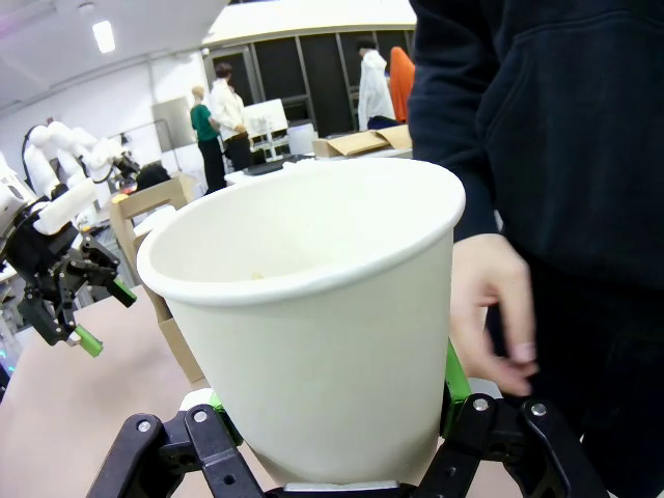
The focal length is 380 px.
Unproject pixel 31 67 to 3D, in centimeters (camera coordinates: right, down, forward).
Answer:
(-357.9, -225.0, 302.6)

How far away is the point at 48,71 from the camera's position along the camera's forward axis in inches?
136.19

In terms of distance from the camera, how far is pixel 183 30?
4257mm

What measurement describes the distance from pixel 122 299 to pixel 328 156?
146.5 cm

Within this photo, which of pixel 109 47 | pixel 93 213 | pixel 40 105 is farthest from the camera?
pixel 40 105

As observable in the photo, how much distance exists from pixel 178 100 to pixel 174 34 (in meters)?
1.270

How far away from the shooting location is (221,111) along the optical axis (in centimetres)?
370.6

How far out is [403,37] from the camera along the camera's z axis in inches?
271.05

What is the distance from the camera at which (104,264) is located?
0.427 meters

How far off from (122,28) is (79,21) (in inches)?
33.74

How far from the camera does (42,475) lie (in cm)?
28.8

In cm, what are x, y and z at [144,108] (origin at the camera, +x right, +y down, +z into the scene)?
(-304.2, -240.8, 527.7)

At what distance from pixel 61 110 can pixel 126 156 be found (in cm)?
458.8

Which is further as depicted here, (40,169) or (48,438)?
(40,169)

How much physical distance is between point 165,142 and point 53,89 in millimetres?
2230

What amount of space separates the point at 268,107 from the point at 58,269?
15.885 ft

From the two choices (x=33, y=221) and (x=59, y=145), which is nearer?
(x=33, y=221)

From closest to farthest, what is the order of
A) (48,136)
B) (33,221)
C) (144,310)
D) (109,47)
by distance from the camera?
(33,221) → (144,310) → (48,136) → (109,47)

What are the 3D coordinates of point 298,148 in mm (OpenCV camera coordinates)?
(-448, -1416, 4802)

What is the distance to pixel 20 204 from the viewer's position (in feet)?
0.955

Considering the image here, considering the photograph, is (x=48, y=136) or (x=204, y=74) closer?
(x=48, y=136)

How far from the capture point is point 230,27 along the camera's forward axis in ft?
17.146

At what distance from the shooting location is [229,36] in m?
5.265
